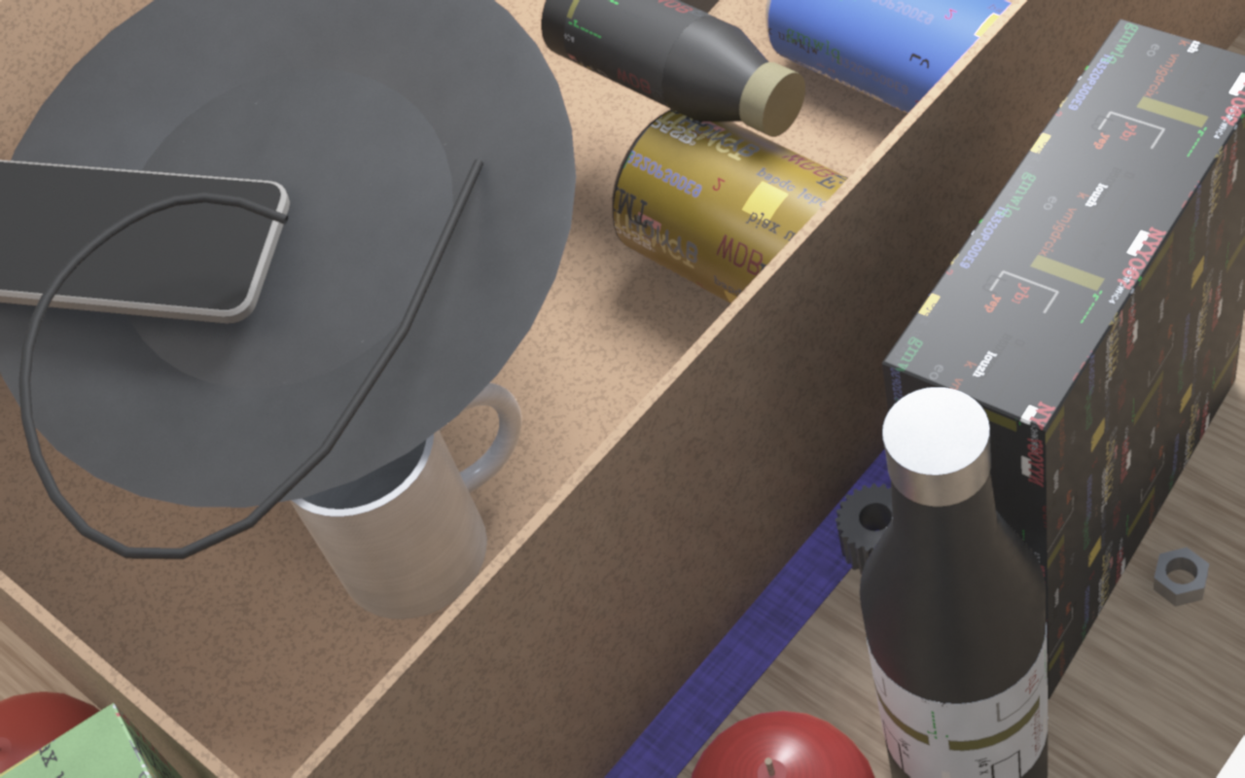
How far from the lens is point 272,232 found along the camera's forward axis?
2.575 feet

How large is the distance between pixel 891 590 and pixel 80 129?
454 millimetres

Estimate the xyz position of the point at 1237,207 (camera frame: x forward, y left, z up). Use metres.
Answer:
(0.670, -0.224, 0.066)

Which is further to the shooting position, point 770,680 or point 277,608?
point 277,608

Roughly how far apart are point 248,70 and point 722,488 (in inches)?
12.11

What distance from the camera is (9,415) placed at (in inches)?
35.71

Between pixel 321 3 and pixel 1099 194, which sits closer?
pixel 1099 194

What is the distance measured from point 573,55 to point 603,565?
29.5cm

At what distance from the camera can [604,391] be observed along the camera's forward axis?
2.773 ft

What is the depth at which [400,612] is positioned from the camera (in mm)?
789

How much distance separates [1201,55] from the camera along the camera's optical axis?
64.5cm

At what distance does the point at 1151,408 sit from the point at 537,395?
29.2cm

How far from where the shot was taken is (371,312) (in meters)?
0.77

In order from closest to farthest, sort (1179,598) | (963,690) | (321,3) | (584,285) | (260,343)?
1. (963,690)
2. (1179,598)
3. (260,343)
4. (321,3)
5. (584,285)

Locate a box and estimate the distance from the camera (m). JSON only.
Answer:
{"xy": [1099, 312], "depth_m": 0.590}

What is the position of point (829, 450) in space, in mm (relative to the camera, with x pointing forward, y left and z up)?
(756, -85, -25)

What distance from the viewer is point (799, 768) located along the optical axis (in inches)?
25.68

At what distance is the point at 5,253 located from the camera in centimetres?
79.2
